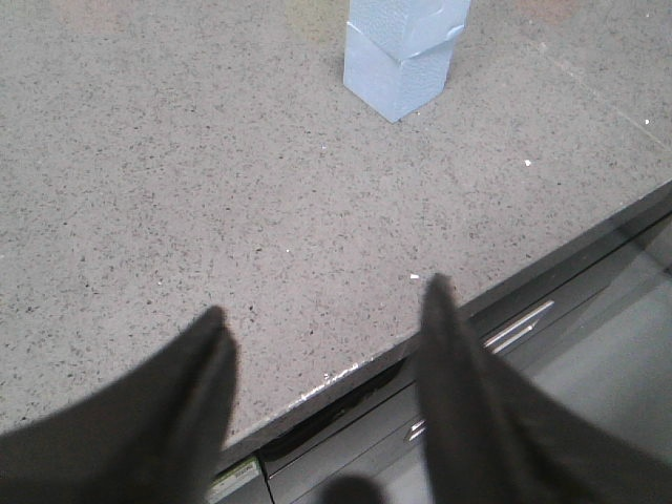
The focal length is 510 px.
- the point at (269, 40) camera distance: 46 centimetres
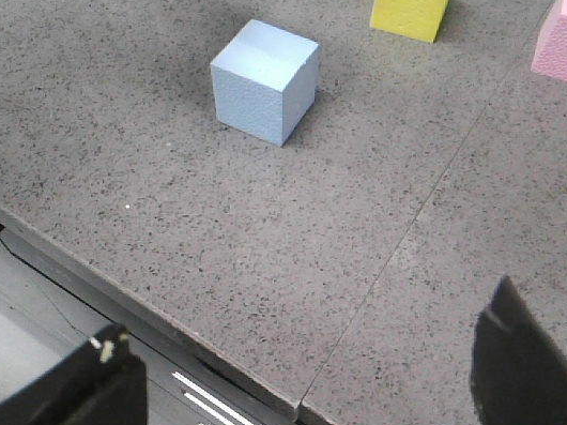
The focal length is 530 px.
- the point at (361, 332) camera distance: 33 centimetres
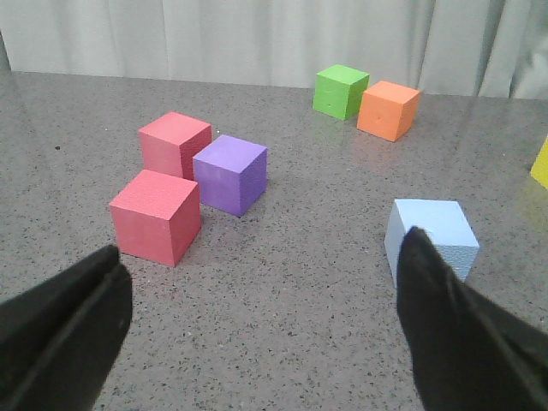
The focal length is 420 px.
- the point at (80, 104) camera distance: 67 centimetres
